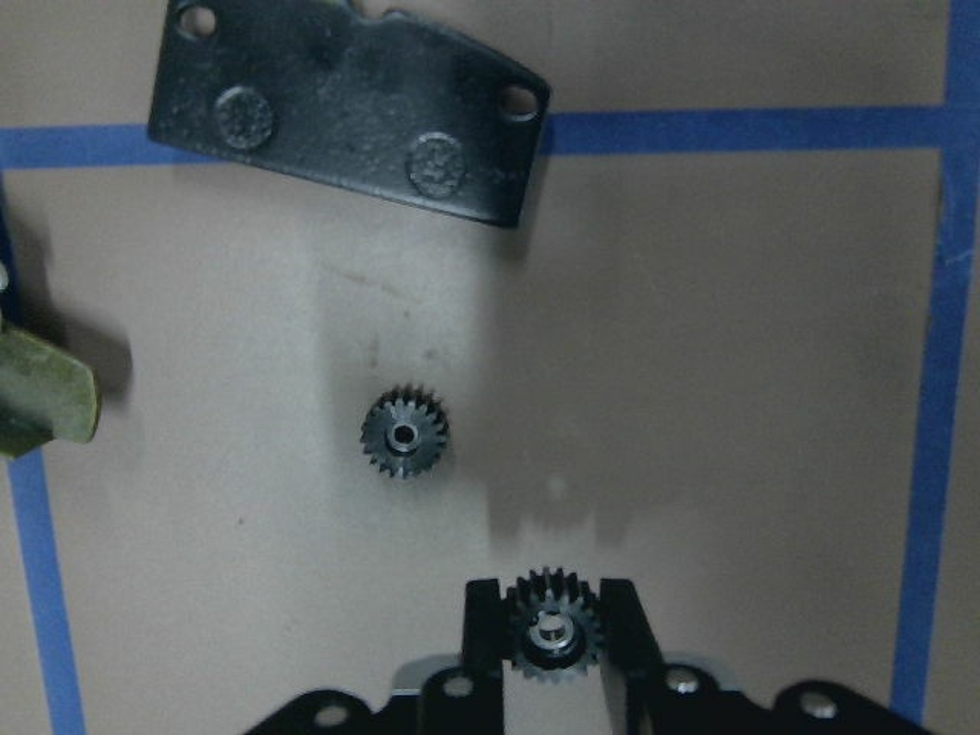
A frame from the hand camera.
To grasp the small dark gear at (x=406, y=429), the gripper must open about 0.8 inches.
